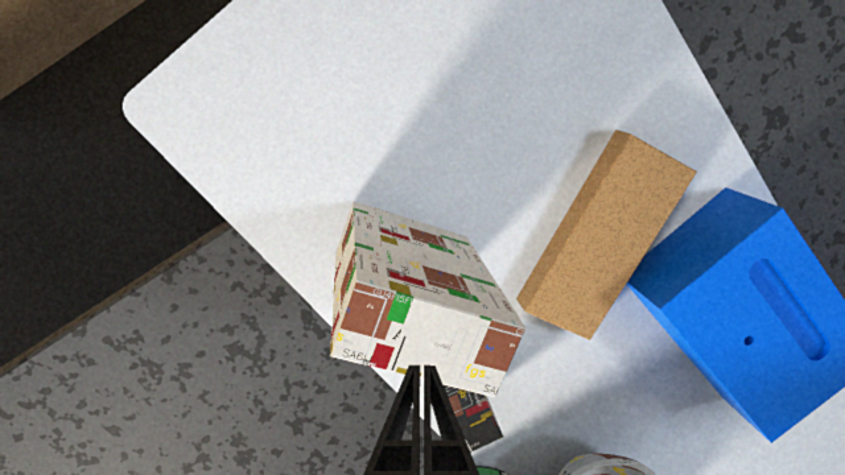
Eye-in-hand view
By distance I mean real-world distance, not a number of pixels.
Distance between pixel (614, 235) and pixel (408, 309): 173 mm
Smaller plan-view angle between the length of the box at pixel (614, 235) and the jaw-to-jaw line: 63°
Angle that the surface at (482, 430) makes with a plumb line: 90°
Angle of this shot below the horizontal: 71°
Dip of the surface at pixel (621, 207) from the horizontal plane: 0°
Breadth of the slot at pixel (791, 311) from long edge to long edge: 16 mm
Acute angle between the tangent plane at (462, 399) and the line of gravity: 0°
